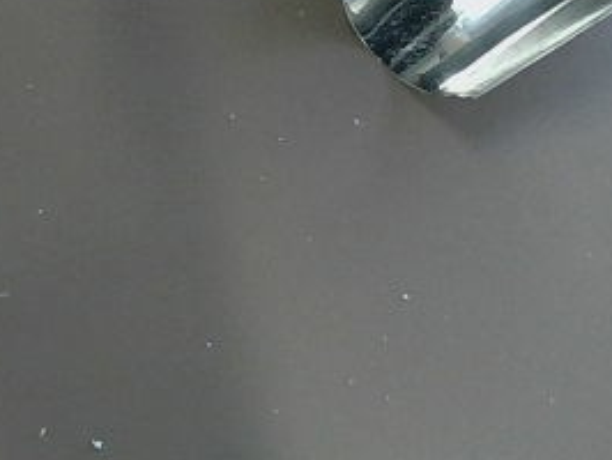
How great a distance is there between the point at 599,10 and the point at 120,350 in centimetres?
20.1

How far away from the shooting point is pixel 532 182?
1.209 ft

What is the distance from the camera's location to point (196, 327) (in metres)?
0.38

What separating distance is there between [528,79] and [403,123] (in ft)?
0.15

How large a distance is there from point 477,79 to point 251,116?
8.0 cm

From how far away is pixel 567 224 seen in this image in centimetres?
36.8

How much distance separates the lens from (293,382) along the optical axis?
376 mm

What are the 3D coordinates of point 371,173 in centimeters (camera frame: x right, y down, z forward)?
(2.3, -2.0, 37.2)

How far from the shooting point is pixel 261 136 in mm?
374

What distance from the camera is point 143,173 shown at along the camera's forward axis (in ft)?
1.24

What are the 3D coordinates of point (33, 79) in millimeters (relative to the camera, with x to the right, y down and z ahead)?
(-96, -54, 378)

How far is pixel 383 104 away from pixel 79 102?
10.7 centimetres

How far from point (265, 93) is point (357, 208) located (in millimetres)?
52

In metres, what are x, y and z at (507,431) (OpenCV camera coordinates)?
(0.070, 0.069, 0.372)

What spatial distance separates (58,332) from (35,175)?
55 mm

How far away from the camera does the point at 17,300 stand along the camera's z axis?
38.1 cm

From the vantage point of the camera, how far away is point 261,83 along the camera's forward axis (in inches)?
14.68

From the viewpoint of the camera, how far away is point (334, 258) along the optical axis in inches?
14.70
